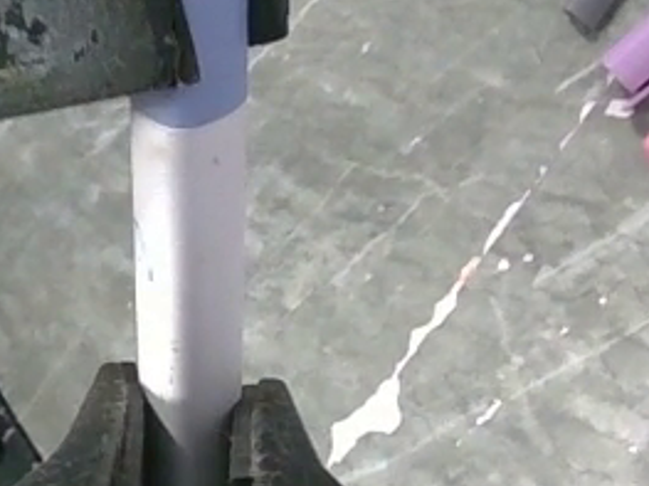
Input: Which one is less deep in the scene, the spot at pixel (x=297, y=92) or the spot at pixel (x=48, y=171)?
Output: the spot at pixel (x=297, y=92)
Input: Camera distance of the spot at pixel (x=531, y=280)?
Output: ~343mm
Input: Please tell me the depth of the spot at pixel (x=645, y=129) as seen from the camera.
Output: ~332mm
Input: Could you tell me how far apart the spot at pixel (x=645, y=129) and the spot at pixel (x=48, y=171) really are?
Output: ~288mm
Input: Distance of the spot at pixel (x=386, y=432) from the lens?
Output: ~362mm
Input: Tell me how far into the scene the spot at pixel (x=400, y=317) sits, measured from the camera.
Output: ~369mm
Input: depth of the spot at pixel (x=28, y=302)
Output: ~494mm
